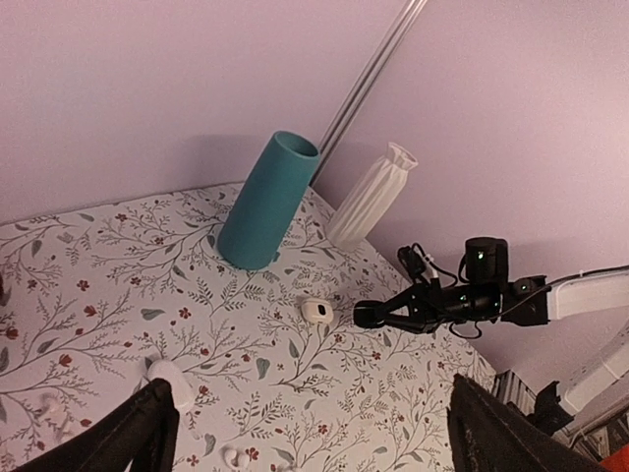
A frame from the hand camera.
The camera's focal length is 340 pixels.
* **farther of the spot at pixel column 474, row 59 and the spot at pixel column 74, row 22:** The spot at pixel column 474, row 59
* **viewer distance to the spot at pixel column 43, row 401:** 236 millimetres
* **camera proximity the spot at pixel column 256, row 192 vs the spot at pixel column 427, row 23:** The spot at pixel column 256, row 192
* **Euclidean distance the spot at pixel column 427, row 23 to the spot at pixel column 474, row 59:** 142 millimetres
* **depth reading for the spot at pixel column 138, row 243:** 455 millimetres
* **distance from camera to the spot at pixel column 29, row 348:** 264 millimetres
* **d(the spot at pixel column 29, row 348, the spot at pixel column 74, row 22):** 363 millimetres
